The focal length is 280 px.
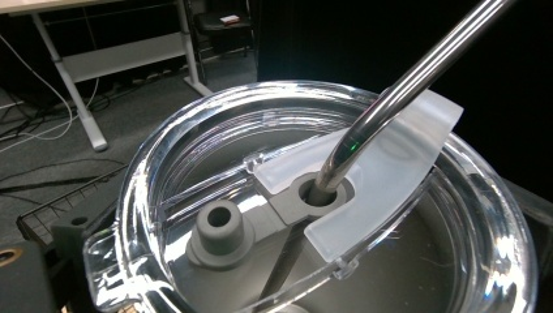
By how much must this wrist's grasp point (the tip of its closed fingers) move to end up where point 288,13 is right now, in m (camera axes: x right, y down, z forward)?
(0.046, -0.654, 1.162)

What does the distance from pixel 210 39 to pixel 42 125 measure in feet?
4.429

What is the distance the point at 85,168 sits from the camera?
1.412m

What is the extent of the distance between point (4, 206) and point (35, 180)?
6.30 inches

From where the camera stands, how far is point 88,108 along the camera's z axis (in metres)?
1.782

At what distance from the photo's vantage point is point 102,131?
1.656 metres

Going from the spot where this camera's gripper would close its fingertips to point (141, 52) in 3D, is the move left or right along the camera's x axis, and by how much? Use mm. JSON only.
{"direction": "left", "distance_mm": 858}

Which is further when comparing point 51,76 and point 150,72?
point 150,72

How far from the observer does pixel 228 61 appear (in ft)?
7.757

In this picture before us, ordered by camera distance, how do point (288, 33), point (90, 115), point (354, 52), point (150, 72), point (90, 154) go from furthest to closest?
point (150, 72), point (90, 115), point (90, 154), point (288, 33), point (354, 52)

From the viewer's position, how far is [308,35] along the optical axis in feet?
4.007

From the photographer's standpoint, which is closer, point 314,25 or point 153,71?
point 314,25

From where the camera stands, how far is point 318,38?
116.6 centimetres

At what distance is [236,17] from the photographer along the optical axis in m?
1.948

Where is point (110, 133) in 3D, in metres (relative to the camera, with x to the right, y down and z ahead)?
(-0.967, -0.134, 1.636)

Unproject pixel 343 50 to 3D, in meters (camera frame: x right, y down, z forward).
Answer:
(0.249, -0.396, 1.050)

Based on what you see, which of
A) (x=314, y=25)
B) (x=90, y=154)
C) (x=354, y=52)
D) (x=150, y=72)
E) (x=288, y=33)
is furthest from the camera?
(x=150, y=72)

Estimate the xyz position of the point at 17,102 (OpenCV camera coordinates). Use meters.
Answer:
(-1.581, -0.332, 1.716)

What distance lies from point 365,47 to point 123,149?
4.321 ft

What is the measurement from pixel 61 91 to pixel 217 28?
104.1cm

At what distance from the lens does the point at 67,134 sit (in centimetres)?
162.3

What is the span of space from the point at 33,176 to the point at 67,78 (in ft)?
1.798

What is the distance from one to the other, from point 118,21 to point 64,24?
0.879 feet

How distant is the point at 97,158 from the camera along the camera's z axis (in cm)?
147.5

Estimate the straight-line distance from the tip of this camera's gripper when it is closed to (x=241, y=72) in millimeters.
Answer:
2229

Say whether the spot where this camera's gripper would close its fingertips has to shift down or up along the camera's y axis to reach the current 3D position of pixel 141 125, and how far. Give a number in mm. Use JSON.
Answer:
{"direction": "up", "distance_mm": 193}

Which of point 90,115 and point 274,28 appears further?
point 90,115
